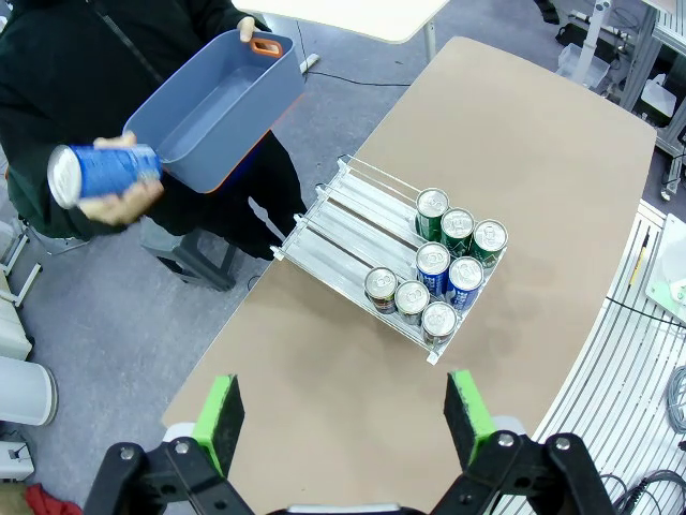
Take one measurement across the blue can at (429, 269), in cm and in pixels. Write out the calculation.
True size ≈ 4.4 cm
Opposite edges: (417, 269), (447, 269)
Size in pixels = 447 - 417 = 30 px
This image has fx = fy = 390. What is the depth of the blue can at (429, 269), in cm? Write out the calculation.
Depth = focal length × true size / size in pixels = 390 × 4.4 / 30 = 57.2 cm
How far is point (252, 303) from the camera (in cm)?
75.0
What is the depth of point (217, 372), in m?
0.716
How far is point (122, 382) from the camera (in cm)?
171.2
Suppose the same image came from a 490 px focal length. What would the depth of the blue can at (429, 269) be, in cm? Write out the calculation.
Depth = focal length × true size / size in pixels = 490 × 4.4 / 30 = 71.9 cm
